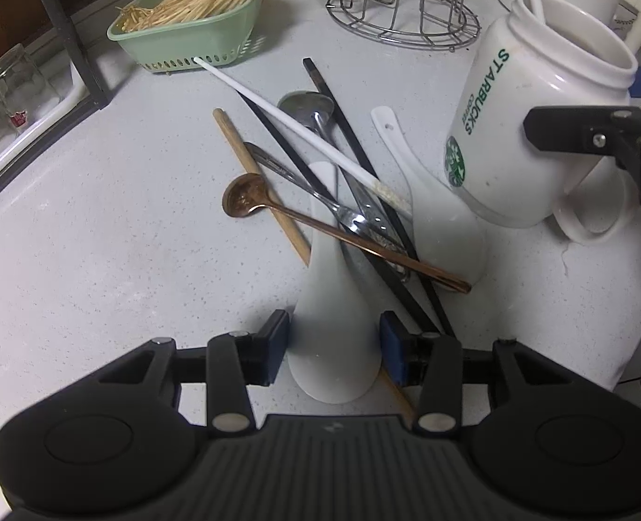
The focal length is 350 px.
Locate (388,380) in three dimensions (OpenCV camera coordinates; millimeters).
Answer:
(32, 57, 158)

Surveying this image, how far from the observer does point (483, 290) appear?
0.182m

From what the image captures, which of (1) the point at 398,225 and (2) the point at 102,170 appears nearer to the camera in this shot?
(1) the point at 398,225

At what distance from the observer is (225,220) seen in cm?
20.6

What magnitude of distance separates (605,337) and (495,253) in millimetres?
99

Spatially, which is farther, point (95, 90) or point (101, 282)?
point (95, 90)

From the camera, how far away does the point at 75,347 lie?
0.574 ft

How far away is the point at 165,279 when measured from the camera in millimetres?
192

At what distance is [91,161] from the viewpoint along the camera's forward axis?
0.765 ft

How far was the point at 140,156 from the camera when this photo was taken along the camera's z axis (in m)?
0.231

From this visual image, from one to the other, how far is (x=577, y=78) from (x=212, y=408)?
0.172m

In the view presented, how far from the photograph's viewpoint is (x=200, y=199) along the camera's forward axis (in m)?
0.213

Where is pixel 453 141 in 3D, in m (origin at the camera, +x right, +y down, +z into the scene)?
(0.079, -0.070, 0.190)

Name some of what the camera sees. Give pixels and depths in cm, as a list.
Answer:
- copper spoon (336, 234): 19.1 cm
- white chopstick (298, 126): 22.2 cm
- wooden chopstick (241, 146): 22.4 cm
- fork (308, 192): 21.1 cm
- white ceramic spoon (336, 332): 15.4 cm

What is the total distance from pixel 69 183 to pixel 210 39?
0.531 feet

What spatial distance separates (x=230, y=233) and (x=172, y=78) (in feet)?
0.597

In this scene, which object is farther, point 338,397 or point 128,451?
point 338,397

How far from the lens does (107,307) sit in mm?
185
